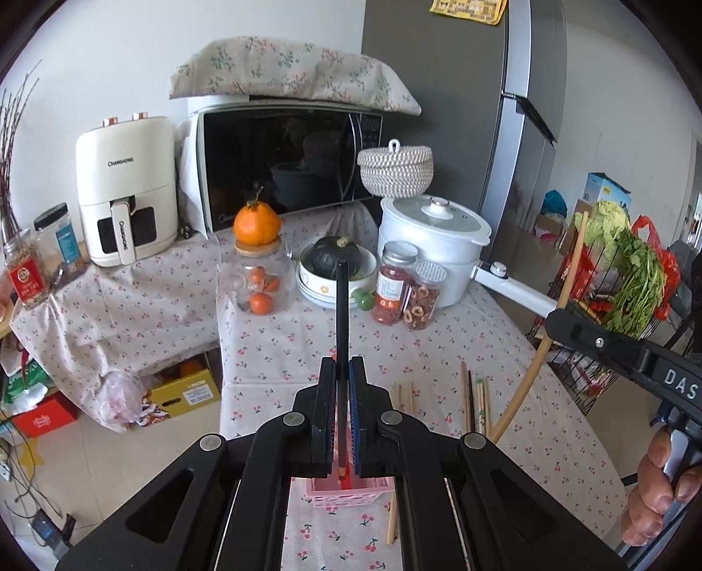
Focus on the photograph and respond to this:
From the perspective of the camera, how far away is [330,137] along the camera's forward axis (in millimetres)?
542

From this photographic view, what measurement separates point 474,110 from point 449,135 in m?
0.116

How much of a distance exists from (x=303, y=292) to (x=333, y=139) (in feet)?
1.193

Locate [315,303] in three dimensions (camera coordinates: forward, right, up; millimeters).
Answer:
(534, -55, -14)

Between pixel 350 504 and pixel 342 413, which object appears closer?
pixel 342 413

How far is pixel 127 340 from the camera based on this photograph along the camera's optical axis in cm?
43.7

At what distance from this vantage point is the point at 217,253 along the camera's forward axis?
55.1 cm

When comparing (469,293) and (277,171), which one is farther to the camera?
(469,293)

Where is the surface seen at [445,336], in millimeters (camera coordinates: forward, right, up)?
(494, 200, -77)

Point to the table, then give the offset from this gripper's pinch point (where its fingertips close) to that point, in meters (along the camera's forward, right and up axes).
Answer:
(505,352), offset (0.335, 0.327, -0.077)

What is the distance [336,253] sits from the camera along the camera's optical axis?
0.498 m

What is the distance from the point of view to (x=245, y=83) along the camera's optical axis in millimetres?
326

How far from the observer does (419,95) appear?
64.0 centimetres

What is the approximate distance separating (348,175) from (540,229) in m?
2.494

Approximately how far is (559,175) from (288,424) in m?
3.041

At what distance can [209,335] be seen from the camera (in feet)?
1.987

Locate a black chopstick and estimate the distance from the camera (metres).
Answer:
(342, 307), 0.136 metres

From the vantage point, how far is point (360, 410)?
80 mm

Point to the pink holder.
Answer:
(355, 489)

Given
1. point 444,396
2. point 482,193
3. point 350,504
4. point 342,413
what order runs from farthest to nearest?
1. point 482,193
2. point 444,396
3. point 350,504
4. point 342,413
